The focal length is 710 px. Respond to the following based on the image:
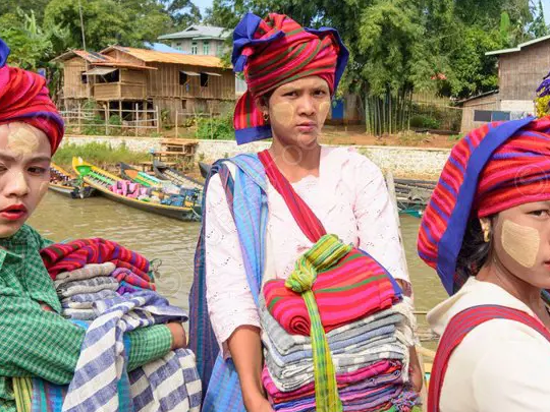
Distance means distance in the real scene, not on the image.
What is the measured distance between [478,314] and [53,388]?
1003mm

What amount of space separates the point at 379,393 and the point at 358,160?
2.61 feet

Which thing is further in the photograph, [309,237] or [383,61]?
[383,61]

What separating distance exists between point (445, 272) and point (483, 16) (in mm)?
29299

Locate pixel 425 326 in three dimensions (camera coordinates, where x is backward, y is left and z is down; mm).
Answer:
(-4715, -1017, 814)

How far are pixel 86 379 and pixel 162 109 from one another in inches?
1199

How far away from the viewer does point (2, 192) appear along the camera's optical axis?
170 centimetres

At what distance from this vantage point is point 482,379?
1.21m

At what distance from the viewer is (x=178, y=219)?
62.9 feet

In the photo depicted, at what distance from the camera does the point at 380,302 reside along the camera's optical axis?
5.42ft

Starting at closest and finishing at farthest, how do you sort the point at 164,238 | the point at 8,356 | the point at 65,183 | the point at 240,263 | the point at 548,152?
the point at 548,152, the point at 8,356, the point at 240,263, the point at 164,238, the point at 65,183

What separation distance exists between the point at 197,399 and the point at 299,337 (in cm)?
46

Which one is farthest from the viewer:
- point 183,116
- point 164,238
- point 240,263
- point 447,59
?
point 183,116

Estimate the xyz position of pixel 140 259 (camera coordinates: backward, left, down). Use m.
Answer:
(-2.04, 0.38, 0.15)

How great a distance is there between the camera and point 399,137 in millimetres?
25582

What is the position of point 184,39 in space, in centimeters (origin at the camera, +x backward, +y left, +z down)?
(-4088, 501, -938)

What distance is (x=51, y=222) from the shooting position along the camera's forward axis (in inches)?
750

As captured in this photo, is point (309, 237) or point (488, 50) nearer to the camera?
point (309, 237)

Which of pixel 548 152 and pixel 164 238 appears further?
pixel 164 238

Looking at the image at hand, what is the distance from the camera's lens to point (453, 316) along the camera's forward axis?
1373 millimetres

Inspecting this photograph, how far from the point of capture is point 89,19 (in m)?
34.4

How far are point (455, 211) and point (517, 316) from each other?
254 millimetres

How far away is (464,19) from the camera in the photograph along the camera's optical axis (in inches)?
1121
